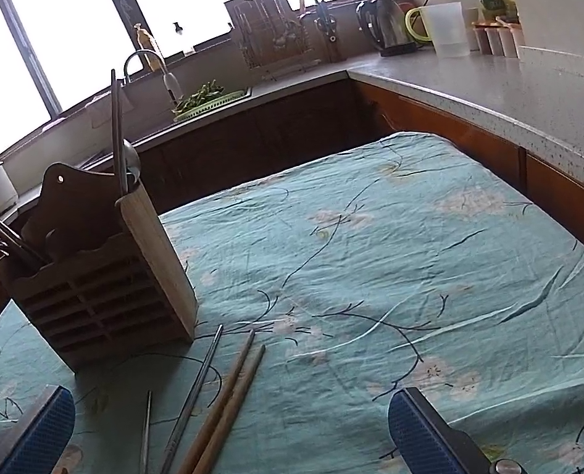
As for pixel (130, 325) and pixel (239, 207), the farther away is pixel (239, 207).
From pixel (130, 325) to pixel (407, 430) it is twenty-seven centimetres.
Of pixel (459, 140) and pixel (248, 106), the more remote from the camera is pixel (248, 106).
In this image, the depth of pixel (357, 31) is roughly one hundred fifty-five centimetres.
The 3D distance between pixel (248, 106) and pixel (357, 31) comes to seventy-five centimetres.
The Euclidean distance from pixel (308, 222) to pixel (459, 140) measures thirty-five centimetres.
From the viewpoint of this photo, pixel (308, 222) is forty-four centimetres away.
